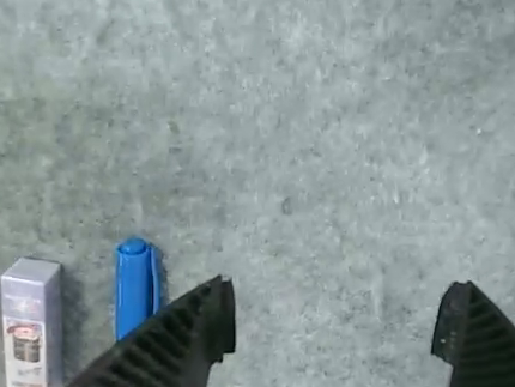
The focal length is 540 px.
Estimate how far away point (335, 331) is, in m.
0.208
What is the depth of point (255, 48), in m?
0.169
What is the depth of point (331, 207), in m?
0.188
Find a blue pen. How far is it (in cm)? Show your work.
Position in the image: (135, 282)
Opposite edges: (116, 289), (159, 289)
Apparent size = 159 − 116 = 43 px
Real size ≈ 1.5 cm
Distance from the camera = focal length × real size / apparent size = 540 × 1.5 / 43 = 18.8 cm
